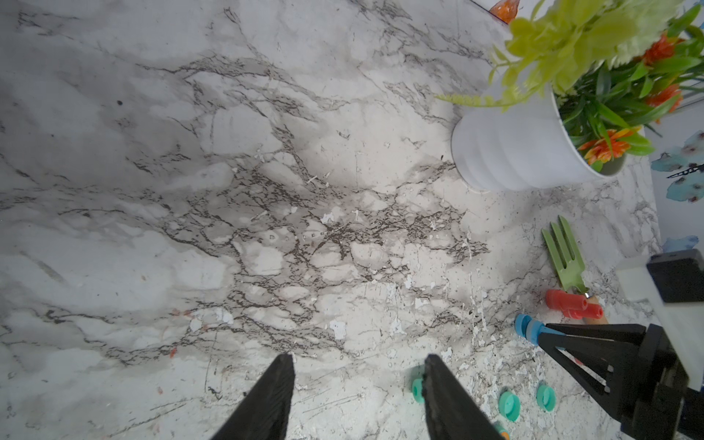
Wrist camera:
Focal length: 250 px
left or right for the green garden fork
right

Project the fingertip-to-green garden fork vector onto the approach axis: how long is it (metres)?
0.241

